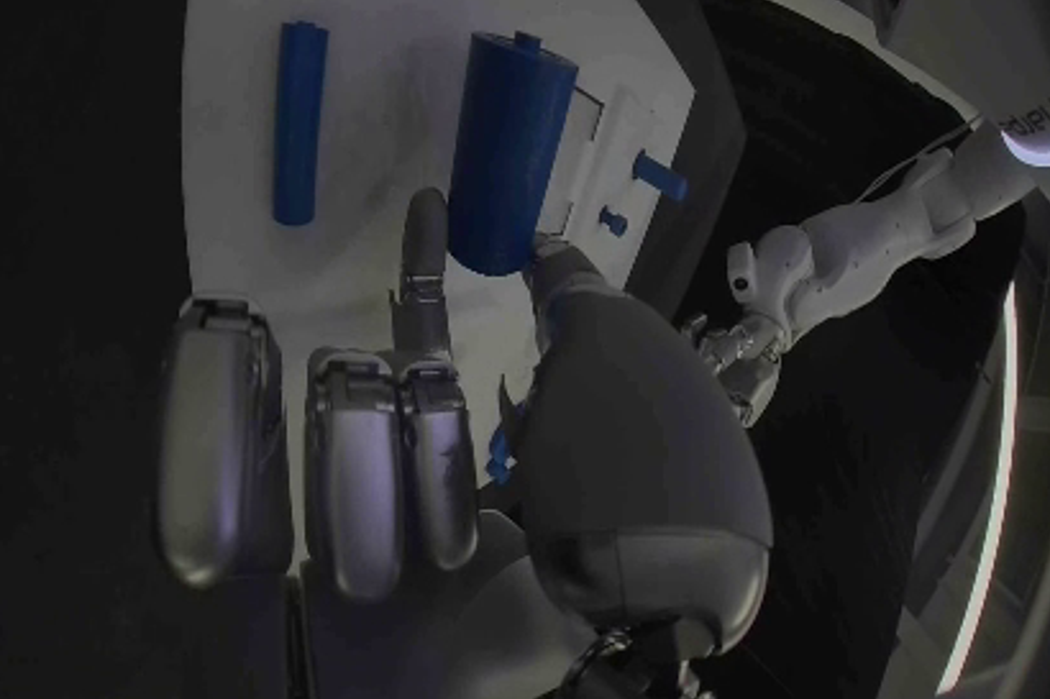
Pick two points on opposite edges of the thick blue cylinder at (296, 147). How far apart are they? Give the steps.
Actual size ≈ 5.0 cm
Edges: (291, 224), (304, 25)
Size in pixels = sqrt((304 - 291)^2 + (224 - 25)^2) = 199 px
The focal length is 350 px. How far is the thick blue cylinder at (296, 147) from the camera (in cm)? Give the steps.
Depth = focal length * actual size / size in pixels = 350 * 5.0 / 199 = 8.8 cm
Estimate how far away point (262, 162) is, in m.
0.10
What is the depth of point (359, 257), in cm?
14.3
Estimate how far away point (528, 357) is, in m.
0.29
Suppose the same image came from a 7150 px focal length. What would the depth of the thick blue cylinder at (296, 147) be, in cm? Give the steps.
Depth = focal length * actual size / size in pixels = 7150 * 5.0 / 199 = 179.6 cm
